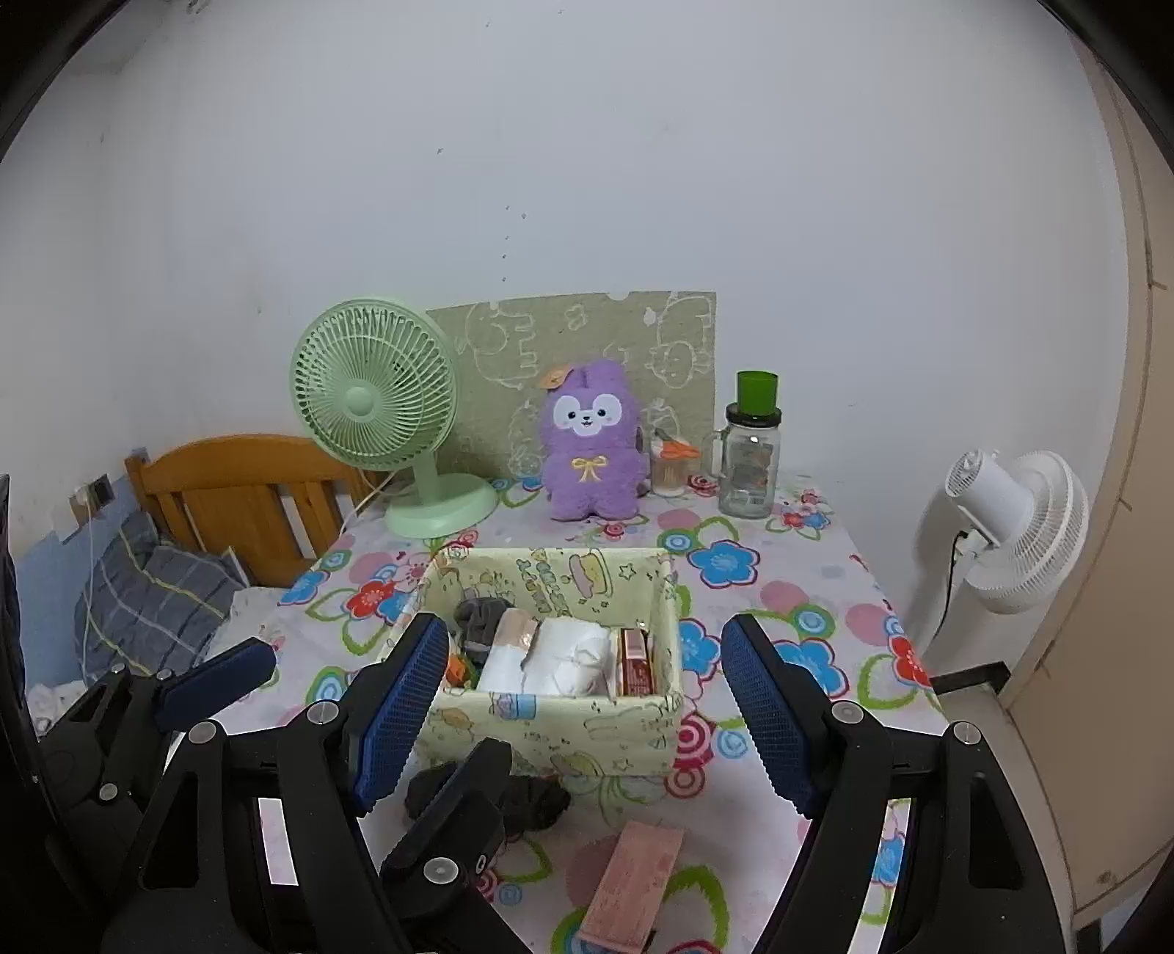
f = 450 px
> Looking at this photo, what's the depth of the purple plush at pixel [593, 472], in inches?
That's 22.6 inches.
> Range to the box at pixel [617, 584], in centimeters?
Roughly 37.1 centimeters.
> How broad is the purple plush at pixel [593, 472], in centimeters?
About 12.2 centimeters across.
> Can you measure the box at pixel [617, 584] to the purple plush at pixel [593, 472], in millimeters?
approx 231 millimeters
